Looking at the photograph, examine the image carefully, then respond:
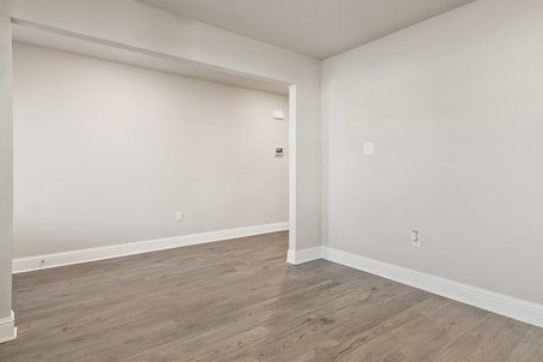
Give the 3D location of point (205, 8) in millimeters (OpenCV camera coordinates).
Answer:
(-573, -1543, 2800)

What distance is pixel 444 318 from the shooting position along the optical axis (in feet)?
7.70

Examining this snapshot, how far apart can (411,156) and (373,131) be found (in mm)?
561

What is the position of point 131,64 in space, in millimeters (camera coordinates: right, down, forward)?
(-1873, -1599, 4395)

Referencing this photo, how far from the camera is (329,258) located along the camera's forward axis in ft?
13.0

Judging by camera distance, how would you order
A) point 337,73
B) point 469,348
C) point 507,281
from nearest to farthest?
point 469,348
point 507,281
point 337,73

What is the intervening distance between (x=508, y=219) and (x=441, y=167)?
0.69 m

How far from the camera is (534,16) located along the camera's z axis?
6.87ft

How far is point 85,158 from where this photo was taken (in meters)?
4.21

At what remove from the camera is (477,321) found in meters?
2.26

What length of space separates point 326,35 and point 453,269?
105 inches

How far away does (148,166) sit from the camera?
463cm

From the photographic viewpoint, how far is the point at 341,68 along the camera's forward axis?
377cm

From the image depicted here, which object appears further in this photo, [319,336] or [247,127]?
[247,127]

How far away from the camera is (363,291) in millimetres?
2917

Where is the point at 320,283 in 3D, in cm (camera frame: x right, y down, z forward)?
(52, 104, 317)

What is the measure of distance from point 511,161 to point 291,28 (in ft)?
7.72

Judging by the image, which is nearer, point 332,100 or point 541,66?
point 541,66

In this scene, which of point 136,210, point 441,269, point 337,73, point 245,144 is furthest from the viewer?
point 245,144

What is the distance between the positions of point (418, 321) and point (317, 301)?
840mm

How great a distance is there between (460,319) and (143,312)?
2.53m

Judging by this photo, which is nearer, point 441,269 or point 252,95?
point 441,269

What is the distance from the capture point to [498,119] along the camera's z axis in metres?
2.33
